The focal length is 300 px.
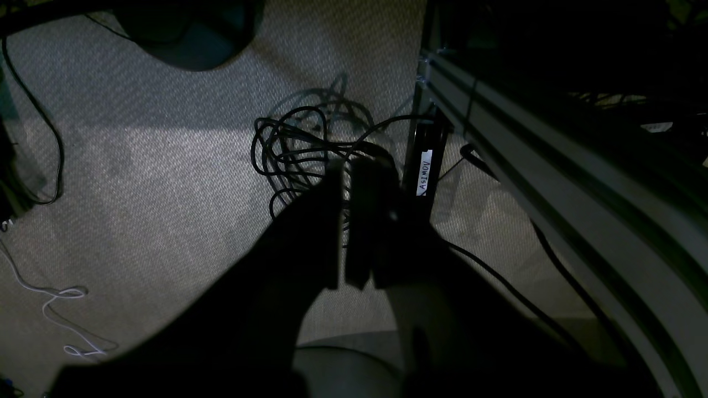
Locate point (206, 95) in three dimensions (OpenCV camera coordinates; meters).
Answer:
(-0.122, -0.085, 0.239)

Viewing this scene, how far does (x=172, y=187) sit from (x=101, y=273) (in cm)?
15.3

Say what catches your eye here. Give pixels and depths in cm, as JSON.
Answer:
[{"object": "carpet", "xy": [139, 182], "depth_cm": 27.4}]

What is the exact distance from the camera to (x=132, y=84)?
229 millimetres

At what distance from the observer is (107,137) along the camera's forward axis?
24.9 centimetres

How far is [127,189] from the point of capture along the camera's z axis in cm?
27.7

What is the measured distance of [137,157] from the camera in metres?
0.261

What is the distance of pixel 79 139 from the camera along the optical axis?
0.247m

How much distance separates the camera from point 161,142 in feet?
0.840

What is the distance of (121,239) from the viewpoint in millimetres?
306

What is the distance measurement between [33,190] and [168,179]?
12.3 cm

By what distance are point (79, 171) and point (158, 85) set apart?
0.378ft

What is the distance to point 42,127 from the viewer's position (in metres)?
0.237

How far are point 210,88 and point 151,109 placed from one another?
0.171ft

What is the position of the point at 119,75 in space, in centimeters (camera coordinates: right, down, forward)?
(-18.1, -9.6, 22.4)
